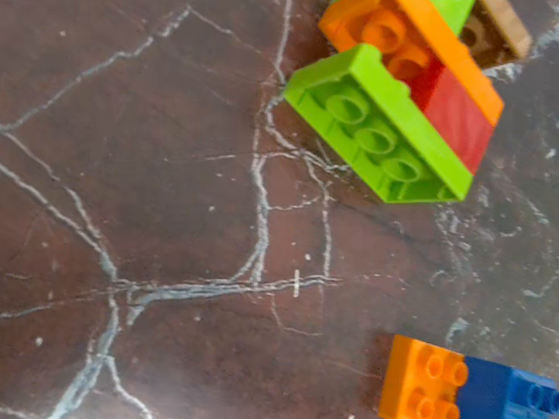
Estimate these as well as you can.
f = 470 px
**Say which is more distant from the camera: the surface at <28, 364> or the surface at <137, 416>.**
The surface at <137, 416>.

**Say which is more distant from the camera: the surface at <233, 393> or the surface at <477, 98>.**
The surface at <477, 98>.

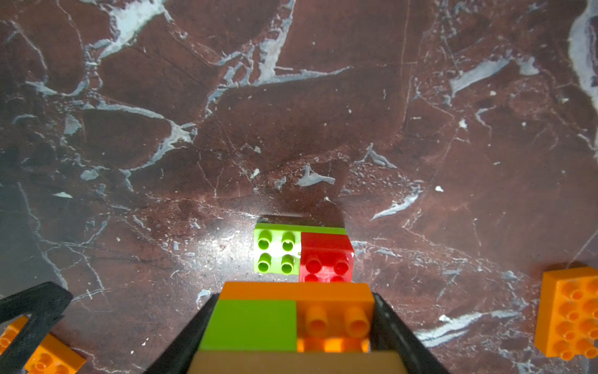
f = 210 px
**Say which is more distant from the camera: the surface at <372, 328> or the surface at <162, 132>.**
The surface at <162, 132>.

